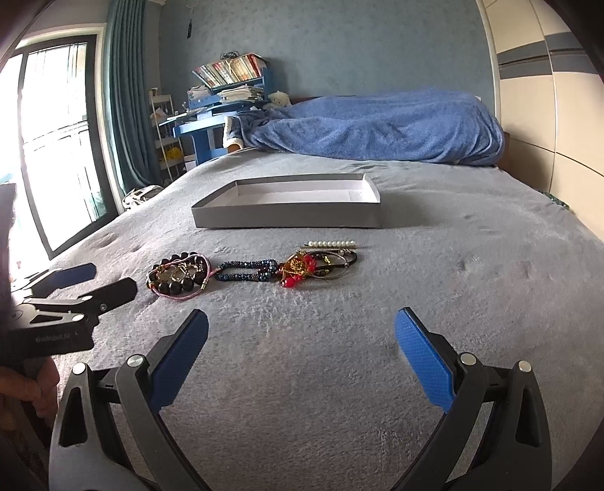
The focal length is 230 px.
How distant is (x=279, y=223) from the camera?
0.331m

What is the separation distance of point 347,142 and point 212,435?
1.063m

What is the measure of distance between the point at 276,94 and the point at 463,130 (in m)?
1.382

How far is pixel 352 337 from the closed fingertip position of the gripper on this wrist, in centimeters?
5.8

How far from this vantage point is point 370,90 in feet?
4.635

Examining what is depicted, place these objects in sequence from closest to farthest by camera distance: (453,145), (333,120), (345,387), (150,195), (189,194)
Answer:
1. (345,387)
2. (189,194)
3. (453,145)
4. (333,120)
5. (150,195)

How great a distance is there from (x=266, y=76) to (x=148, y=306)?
1.890m

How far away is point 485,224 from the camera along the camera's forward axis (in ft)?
0.979

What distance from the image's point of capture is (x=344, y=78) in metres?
1.416

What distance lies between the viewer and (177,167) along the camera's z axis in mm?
2024

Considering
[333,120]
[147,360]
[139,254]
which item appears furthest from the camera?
[333,120]

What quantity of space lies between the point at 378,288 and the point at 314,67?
1.891 metres

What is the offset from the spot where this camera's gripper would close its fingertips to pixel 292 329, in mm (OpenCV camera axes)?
(-6, 27, 43)

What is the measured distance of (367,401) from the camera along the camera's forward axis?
11.3 cm

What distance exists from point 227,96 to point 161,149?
1105mm

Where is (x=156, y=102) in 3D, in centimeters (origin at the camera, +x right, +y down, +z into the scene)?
(-138.8, -141.9, 161.0)

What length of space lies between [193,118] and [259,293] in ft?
5.977

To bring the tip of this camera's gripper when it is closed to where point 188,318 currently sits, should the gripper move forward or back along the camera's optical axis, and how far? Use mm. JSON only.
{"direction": "back", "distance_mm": 35}

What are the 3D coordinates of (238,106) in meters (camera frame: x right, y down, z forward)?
(-0.399, -0.932, 1.289)

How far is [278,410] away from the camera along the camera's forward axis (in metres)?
0.114

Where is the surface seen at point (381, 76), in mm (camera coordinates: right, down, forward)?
(626, -1297, 1327)

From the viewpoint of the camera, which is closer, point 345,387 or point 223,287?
point 345,387

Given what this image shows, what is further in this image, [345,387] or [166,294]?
[166,294]

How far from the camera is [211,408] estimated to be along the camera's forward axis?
0.113 meters

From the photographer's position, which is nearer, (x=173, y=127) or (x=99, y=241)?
(x=99, y=241)

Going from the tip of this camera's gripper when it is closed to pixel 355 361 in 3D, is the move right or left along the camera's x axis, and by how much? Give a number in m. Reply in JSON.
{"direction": "right", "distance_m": 0.037}

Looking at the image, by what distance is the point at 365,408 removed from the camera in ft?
0.358
